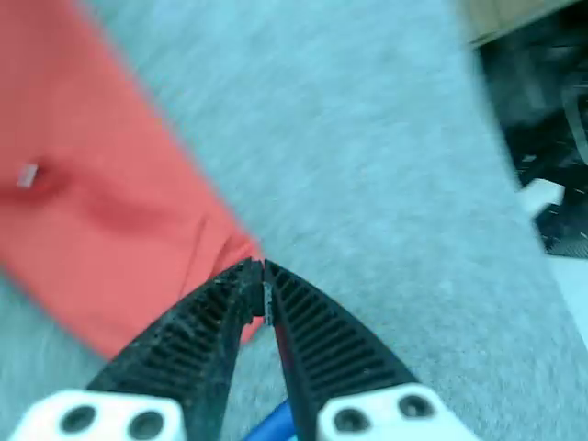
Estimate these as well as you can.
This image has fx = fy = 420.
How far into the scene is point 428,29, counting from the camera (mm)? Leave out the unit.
345
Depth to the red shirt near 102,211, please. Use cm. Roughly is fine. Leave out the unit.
25
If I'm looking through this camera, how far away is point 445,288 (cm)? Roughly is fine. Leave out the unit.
33
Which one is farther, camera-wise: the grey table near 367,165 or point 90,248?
grey table near 367,165
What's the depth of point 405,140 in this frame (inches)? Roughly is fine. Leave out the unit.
13
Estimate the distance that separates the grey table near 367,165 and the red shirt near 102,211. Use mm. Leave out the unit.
190
